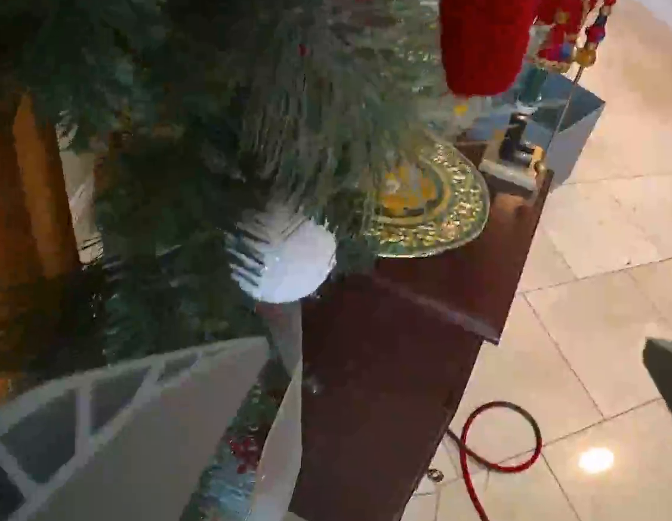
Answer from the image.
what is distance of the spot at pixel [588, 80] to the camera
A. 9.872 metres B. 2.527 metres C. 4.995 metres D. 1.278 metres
B

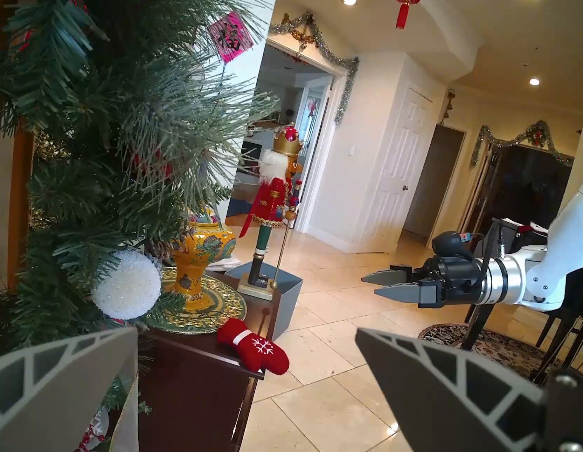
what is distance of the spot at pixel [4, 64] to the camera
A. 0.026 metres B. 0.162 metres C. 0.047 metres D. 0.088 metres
B

